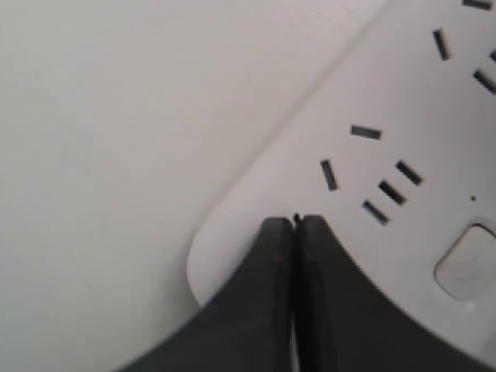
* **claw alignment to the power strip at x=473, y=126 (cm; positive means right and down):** (4, -3)
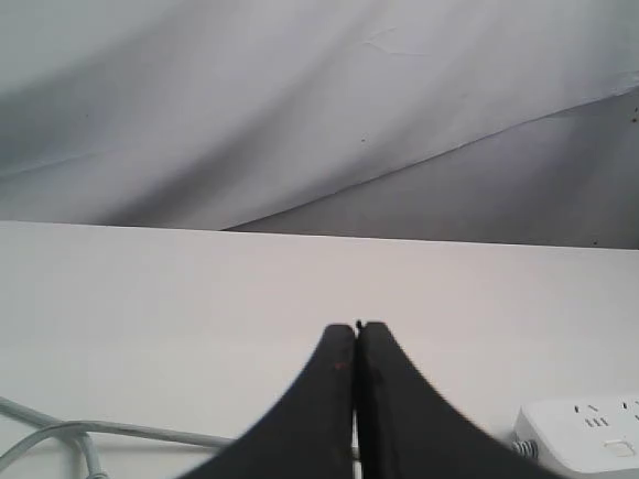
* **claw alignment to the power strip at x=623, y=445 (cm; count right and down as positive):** (18, 19)
